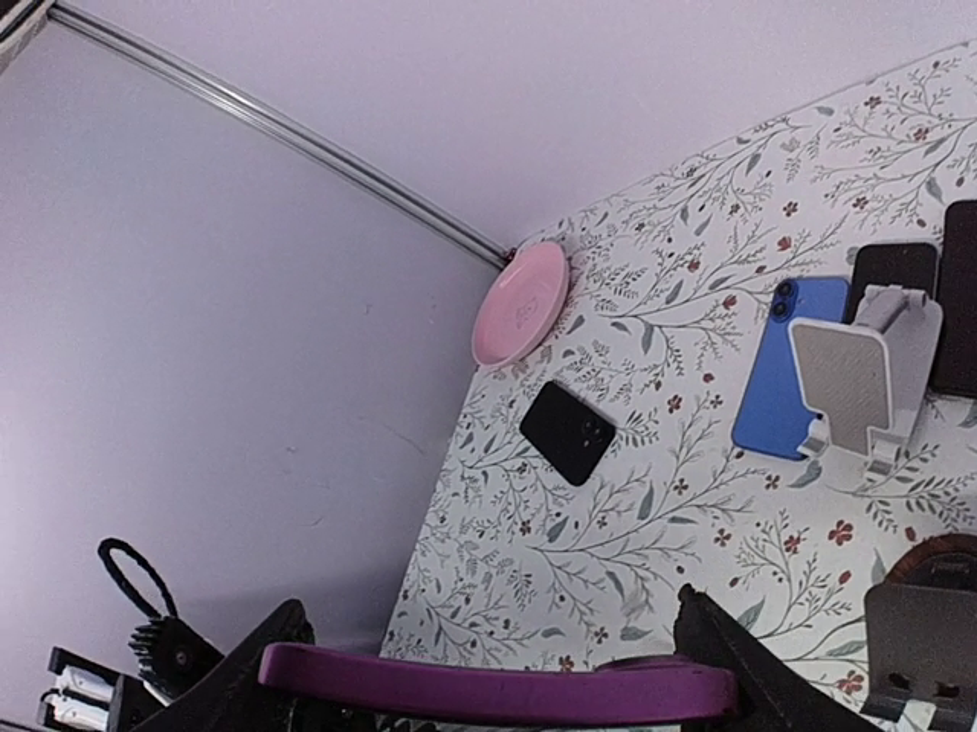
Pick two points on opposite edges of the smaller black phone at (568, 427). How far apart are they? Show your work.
True span ~ 7.2 cm
Endpoints: (546, 458), (585, 404)
Span in the image = sqrt((585 - 546)**2 + (458 - 404)**2) = 67 px
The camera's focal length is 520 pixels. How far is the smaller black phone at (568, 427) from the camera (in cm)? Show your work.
Depth = focal length * true span / span in the image = 520 * 7.2 / 67 = 55.9 cm
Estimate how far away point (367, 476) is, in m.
0.76
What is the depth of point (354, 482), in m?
0.75
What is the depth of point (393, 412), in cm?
79.7
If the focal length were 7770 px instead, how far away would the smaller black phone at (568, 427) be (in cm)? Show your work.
Depth = focal length * true span / span in the image = 7770 * 7.2 / 67 = 835.0 cm
